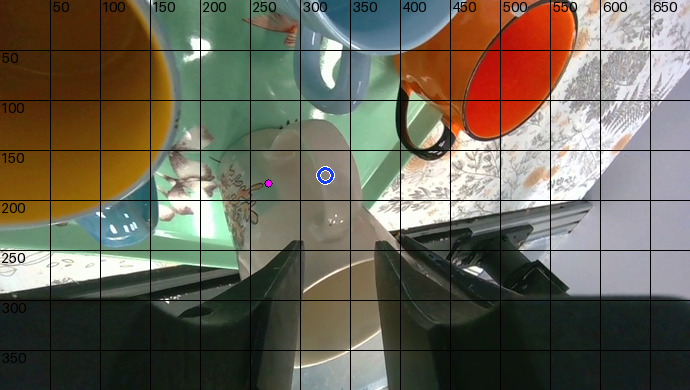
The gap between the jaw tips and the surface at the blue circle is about 3.3 centimetres.
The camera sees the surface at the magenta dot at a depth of 19.9 centimetres.
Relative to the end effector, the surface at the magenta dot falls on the left.
